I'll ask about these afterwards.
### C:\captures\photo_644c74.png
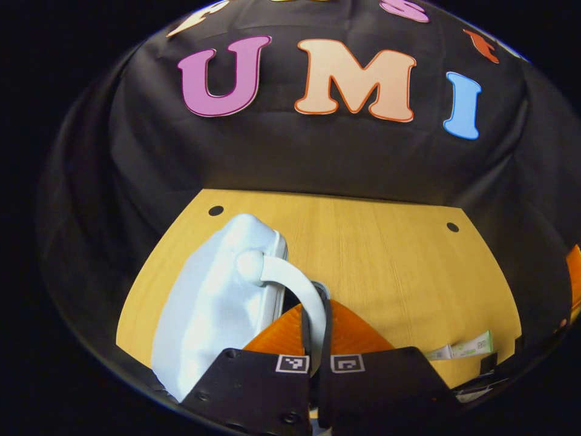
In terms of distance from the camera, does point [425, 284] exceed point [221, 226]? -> No
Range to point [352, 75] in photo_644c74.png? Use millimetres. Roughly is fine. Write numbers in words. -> Three hundred sixty millimetres
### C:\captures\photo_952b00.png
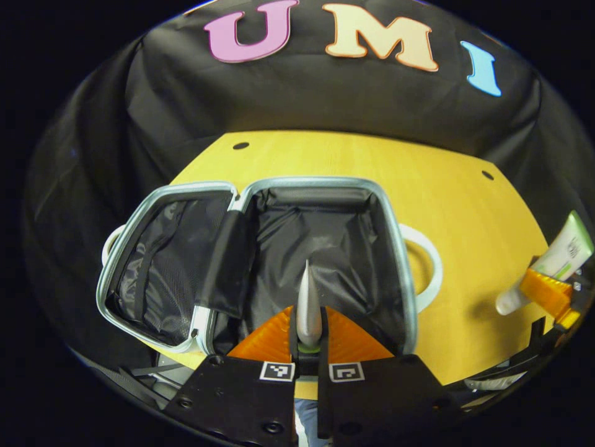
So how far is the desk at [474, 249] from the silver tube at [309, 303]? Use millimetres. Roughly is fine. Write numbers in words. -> Three hundred seventy-five millimetres
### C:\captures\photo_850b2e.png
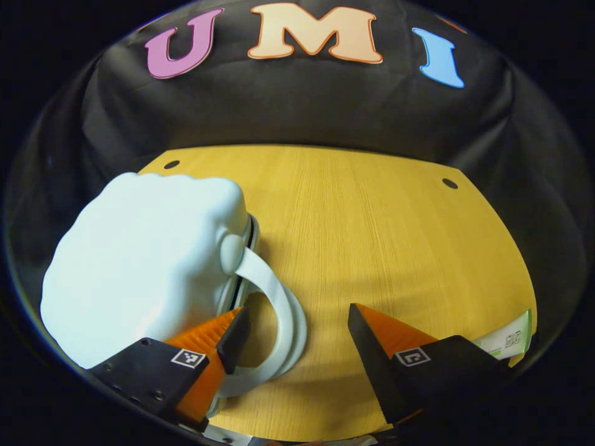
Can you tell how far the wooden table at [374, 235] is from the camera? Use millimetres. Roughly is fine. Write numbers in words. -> Three hundred sixteen millimetres
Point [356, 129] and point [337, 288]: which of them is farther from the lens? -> Point [356, 129]
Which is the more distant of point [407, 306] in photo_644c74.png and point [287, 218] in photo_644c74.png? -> Point [287, 218] in photo_644c74.png
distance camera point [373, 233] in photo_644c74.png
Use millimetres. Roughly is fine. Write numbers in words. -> Five hundred twenty-three millimetres
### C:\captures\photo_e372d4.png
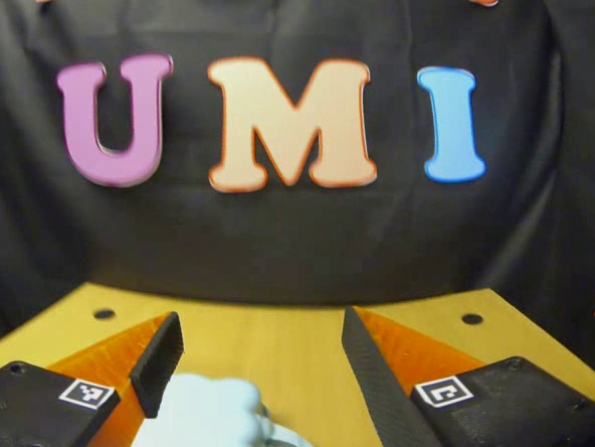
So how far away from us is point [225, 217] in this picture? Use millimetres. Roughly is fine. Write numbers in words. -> Six hundred sixty-two millimetres
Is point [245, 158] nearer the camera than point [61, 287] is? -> Yes
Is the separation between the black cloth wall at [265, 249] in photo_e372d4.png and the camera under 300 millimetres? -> No
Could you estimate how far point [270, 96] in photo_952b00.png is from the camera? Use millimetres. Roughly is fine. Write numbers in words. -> Five hundred thirteen millimetres
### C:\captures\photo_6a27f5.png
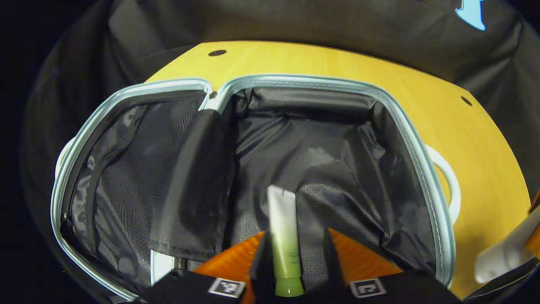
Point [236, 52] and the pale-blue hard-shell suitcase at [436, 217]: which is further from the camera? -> Point [236, 52]
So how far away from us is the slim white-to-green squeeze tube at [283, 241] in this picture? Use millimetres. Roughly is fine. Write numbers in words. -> One hundred forty-seven millimetres
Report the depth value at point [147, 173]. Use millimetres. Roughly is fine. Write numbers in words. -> One hundred seventy millimetres
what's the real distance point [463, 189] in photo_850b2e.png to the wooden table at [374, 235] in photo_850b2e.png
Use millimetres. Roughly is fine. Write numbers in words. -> Four hundred eleven millimetres
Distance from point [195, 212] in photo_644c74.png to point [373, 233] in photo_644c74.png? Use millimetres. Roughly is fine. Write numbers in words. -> Five hundred ninety-six millimetres
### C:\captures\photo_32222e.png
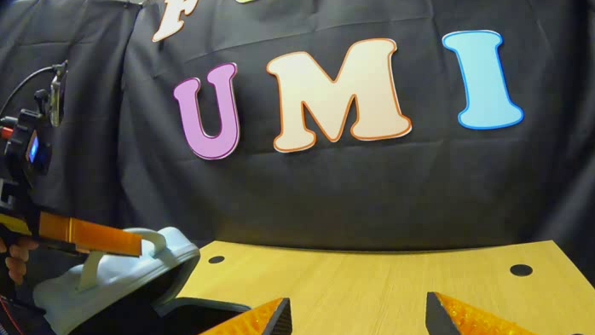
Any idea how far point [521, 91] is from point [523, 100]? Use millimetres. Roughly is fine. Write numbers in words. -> Twenty-seven millimetres
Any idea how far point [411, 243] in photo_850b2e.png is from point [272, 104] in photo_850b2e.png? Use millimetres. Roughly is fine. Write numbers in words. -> Five hundred twelve millimetres
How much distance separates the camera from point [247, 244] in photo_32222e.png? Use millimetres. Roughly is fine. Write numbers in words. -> Nine hundred millimetres
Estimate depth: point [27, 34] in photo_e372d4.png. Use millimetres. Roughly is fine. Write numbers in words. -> Four hundred sixty-nine millimetres
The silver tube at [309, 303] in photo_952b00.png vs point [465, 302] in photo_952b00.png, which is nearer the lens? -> The silver tube at [309, 303] in photo_952b00.png
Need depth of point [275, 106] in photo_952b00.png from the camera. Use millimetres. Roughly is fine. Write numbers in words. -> Five hundred forty-five millimetres
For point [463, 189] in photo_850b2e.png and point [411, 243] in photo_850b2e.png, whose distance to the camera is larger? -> Point [463, 189] in photo_850b2e.png
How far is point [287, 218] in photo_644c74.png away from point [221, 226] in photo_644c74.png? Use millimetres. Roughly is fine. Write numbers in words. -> Two hundred eleven millimetres
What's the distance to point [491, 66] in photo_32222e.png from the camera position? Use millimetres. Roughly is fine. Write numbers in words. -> Five hundred twenty-seven millimetres
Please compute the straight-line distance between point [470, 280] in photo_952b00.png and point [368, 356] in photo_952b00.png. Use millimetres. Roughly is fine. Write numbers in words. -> Three hundred eleven millimetres
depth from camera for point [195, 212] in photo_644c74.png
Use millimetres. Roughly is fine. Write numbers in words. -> Six hundred thirty-eight millimetres
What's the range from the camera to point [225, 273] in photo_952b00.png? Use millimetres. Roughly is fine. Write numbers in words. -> Two hundred fifteen millimetres
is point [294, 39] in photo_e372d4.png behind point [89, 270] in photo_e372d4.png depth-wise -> No
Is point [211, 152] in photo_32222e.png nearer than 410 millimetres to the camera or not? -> No
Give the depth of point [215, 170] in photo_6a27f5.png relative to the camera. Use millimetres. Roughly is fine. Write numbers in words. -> One hundred sixty-nine millimetres
